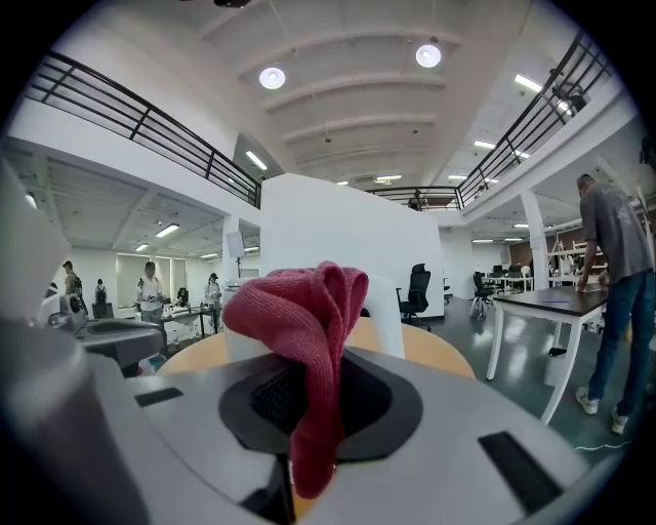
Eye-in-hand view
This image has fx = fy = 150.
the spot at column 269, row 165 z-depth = 478.1 cm
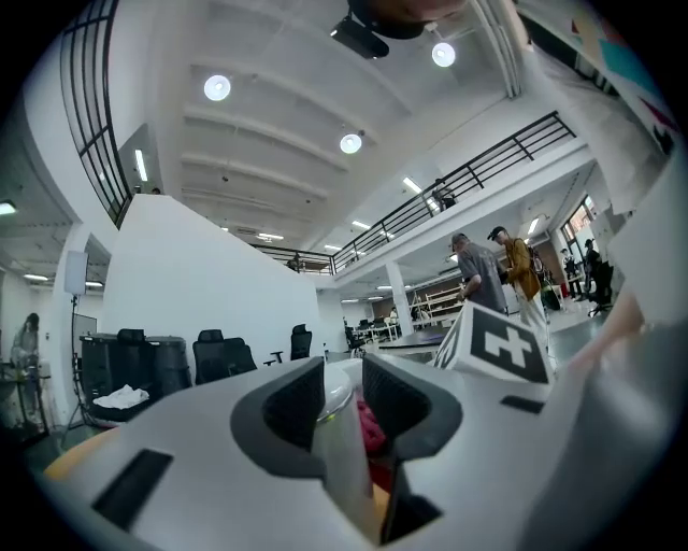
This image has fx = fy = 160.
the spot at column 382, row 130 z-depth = 405.6 cm
